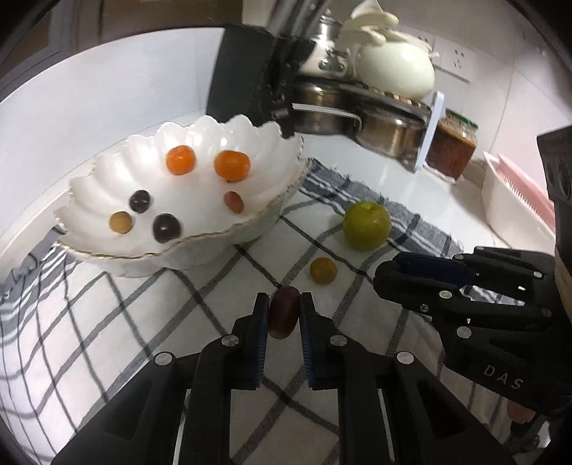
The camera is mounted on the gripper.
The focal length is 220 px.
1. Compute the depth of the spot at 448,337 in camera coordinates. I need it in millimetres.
66mm.
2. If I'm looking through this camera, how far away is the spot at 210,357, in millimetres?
68mm.
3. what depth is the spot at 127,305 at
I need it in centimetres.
15.2cm.
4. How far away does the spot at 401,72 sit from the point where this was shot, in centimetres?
24.3cm.
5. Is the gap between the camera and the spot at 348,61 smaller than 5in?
No.
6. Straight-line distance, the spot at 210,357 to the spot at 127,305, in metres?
0.140m.
